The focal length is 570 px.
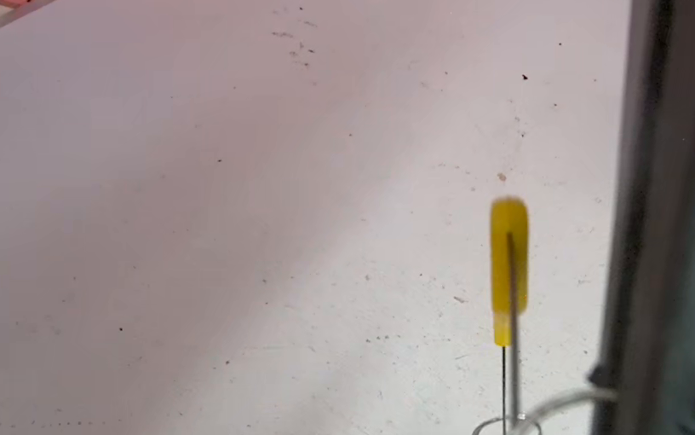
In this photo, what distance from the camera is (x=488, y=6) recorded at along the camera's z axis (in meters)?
0.561

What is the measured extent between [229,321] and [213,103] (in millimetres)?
182

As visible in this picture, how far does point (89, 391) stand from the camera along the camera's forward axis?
356mm

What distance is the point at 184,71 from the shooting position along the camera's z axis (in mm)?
512

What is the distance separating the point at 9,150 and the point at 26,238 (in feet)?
0.244

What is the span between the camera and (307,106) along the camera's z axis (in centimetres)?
48.5

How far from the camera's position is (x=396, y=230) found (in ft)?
1.338

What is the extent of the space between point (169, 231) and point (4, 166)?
0.392 ft

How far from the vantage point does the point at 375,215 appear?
417 mm

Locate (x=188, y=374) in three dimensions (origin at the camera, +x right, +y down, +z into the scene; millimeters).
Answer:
(-84, 85, 356)

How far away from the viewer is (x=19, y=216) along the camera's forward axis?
0.432 meters

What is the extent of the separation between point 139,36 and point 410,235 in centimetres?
28.1

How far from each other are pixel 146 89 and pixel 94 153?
0.218 ft

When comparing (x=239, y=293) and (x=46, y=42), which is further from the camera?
(x=46, y=42)

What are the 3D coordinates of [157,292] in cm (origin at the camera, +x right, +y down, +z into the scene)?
(-10.8, 4.5, 39.1)

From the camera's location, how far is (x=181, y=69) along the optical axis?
51.2 cm

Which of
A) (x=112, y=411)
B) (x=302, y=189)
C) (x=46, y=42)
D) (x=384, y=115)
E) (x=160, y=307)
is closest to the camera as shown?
(x=112, y=411)

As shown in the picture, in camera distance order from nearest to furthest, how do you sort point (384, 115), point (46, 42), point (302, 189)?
point (302, 189), point (384, 115), point (46, 42)

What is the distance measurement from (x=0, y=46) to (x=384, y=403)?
0.397 metres

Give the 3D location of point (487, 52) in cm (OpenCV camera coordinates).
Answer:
(13.1, -14.1, 52.2)

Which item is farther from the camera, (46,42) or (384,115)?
(46,42)

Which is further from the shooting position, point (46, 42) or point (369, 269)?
point (46, 42)

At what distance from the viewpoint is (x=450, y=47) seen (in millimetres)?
527
